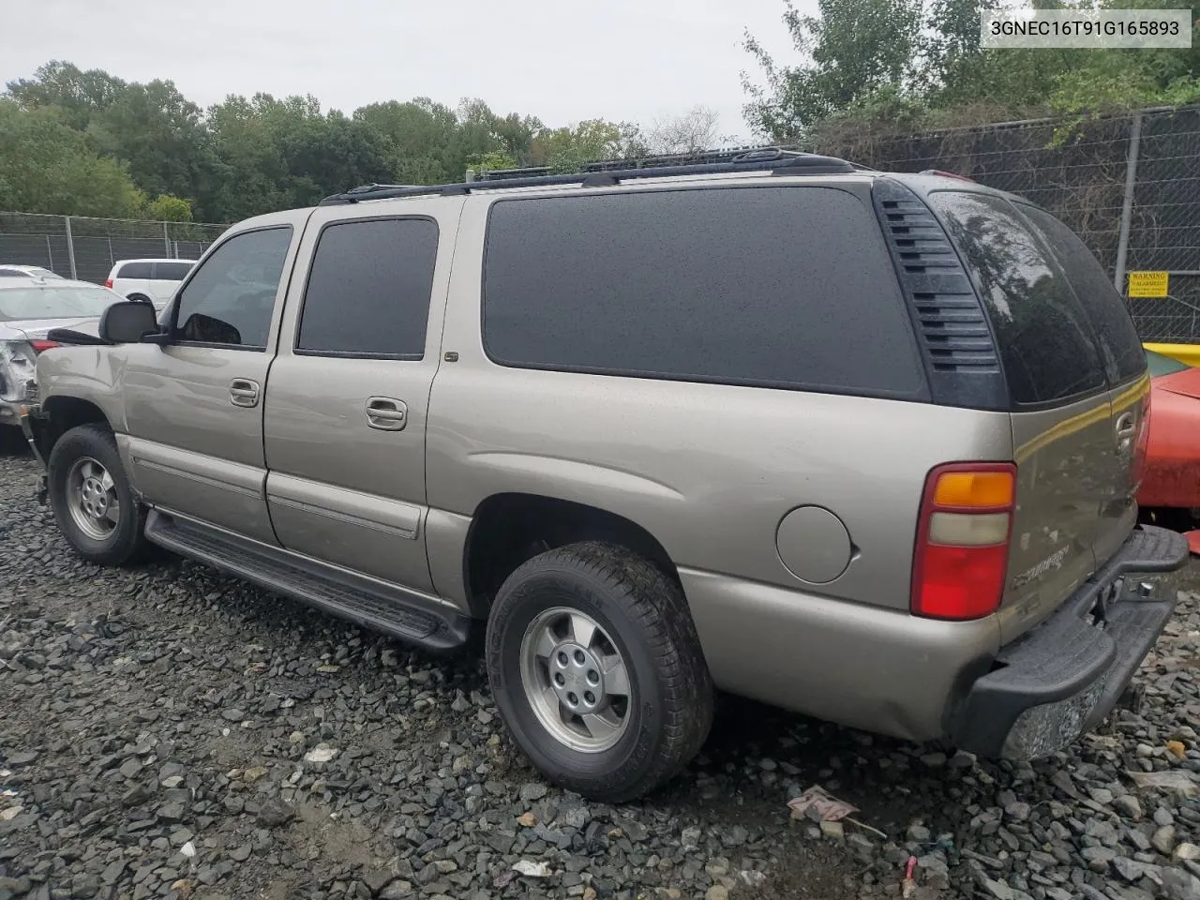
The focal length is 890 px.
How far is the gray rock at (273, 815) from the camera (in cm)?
274.4
